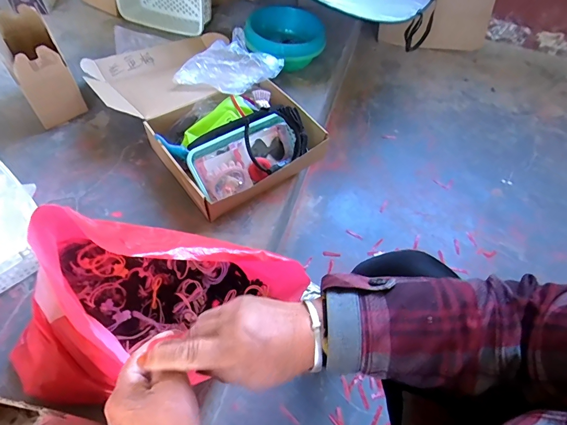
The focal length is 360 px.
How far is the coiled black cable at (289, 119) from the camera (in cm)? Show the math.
Opposite edges: (270, 107), (270, 174)
Actual size ≈ 14.7 cm
Size in the image = 174 - 107 = 67 px
Depth = focal length · actual size / size in the image = 360 · 14.7 / 67 = 79.0 cm
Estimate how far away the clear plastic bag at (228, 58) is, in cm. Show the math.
Opposite edges: (173, 81), (283, 60)
Actual size ≈ 28.2 cm
Size in the image = √((283 - 173)² + (81 - 60)²) = 112 px
Depth = focal length · actual size / size in the image = 360 · 28.2 / 112 = 90.6 cm
